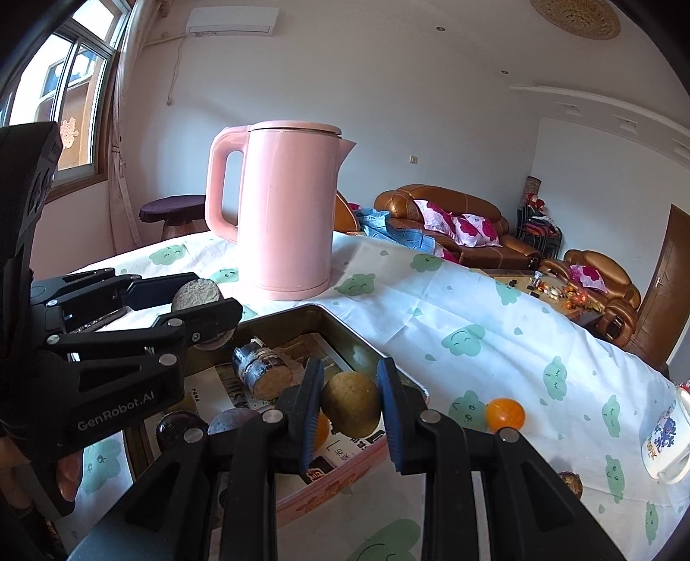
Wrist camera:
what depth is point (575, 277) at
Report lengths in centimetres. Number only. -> 227.8
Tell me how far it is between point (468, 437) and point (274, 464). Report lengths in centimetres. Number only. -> 5.8
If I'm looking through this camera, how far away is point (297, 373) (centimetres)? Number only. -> 23.5
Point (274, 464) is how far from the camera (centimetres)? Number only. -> 6.3
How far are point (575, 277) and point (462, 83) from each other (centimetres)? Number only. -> 272.0
